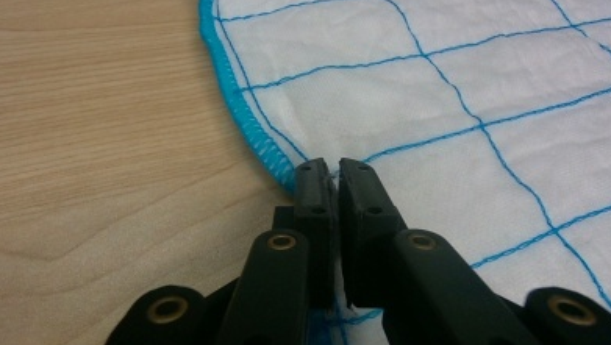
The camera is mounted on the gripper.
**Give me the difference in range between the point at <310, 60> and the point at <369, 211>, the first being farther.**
~70 millimeters

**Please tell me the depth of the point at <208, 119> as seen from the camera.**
~125 millimeters

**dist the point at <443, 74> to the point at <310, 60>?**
~59 millimeters

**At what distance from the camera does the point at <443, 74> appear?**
~150 millimeters

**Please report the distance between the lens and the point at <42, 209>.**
~102 millimeters

